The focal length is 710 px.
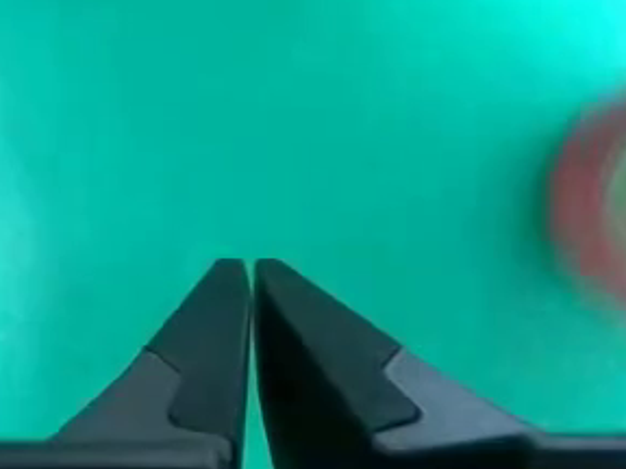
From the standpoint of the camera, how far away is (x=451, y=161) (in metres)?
0.20

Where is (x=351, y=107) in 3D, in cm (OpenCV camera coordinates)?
(1.0, -3.6, 20.1)

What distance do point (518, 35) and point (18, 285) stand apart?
0.16 metres

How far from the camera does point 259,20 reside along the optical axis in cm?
19.9

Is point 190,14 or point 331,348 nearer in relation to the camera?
point 331,348

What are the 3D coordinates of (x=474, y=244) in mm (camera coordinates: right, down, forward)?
(43, 2, 203)

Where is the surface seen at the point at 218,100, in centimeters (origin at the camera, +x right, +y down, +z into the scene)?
(-2.7, -3.8, 19.6)

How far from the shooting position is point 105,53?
19.3 cm

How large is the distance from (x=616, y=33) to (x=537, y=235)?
0.207 feet

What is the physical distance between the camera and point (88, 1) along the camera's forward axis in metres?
0.19

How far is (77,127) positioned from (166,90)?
27 mm

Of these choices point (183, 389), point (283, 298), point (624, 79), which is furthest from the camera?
point (624, 79)

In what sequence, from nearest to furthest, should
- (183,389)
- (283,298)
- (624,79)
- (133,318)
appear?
(183,389)
(283,298)
(133,318)
(624,79)

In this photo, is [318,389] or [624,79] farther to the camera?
[624,79]

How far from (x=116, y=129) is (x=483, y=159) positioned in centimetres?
10.2

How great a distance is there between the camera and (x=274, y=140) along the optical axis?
197mm

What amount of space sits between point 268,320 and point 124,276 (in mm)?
108

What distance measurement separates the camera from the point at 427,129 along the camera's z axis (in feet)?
0.67

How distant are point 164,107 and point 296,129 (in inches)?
1.48

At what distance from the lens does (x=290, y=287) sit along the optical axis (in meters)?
0.10

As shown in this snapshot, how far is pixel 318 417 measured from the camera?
0.08 metres

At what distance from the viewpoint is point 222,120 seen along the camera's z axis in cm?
19.6

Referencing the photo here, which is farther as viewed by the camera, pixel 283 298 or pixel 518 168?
pixel 518 168
